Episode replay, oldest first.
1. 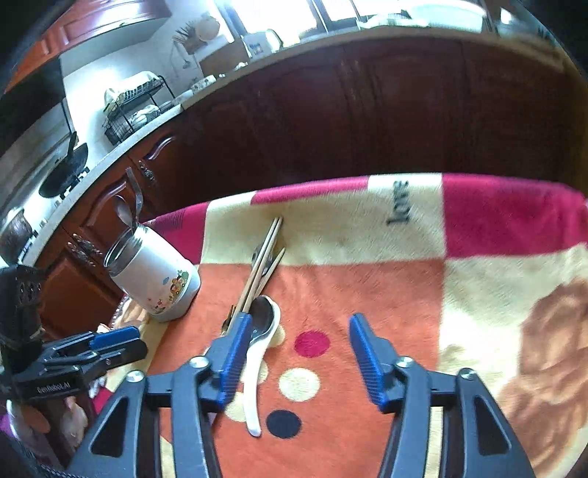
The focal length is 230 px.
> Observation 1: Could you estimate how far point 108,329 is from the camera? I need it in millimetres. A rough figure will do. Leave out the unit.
329
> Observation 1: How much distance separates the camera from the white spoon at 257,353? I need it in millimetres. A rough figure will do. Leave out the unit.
209
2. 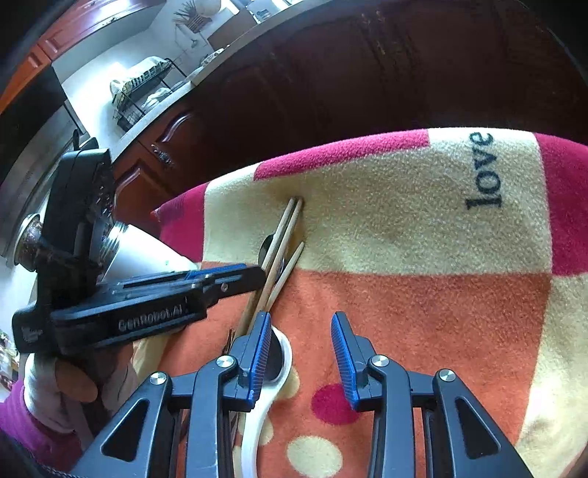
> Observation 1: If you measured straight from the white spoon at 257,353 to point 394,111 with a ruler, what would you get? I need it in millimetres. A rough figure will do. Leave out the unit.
855
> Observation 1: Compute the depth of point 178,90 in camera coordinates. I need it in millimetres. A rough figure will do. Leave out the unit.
1068
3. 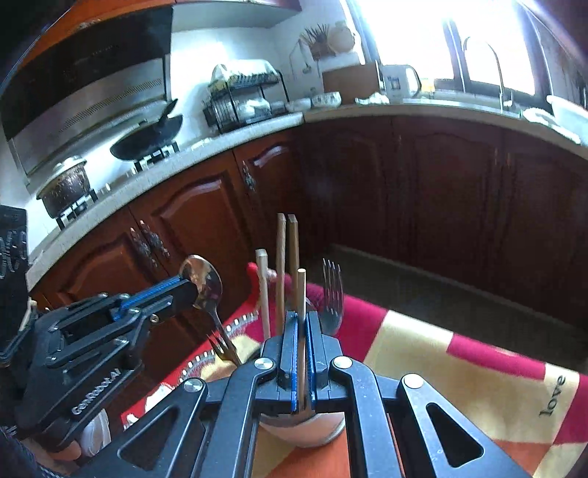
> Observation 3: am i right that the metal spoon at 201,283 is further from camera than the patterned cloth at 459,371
No.
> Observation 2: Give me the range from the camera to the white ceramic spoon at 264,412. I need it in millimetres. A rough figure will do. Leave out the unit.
129
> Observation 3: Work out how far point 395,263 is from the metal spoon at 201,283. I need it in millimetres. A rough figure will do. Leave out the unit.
1060
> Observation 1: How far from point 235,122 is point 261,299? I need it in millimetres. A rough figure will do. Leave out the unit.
953
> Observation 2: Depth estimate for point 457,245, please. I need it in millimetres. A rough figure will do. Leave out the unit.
110
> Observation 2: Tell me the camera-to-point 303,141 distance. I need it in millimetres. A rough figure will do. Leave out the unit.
914
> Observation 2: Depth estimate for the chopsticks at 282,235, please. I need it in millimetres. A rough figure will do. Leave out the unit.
186
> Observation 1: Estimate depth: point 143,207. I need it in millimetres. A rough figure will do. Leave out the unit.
777
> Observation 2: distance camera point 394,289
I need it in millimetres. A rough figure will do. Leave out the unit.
134
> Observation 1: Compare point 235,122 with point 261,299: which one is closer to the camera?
point 261,299
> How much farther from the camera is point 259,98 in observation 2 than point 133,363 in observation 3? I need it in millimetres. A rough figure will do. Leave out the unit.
675
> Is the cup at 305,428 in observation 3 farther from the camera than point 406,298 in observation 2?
Yes.
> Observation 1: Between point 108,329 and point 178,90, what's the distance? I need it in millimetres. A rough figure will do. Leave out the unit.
1567
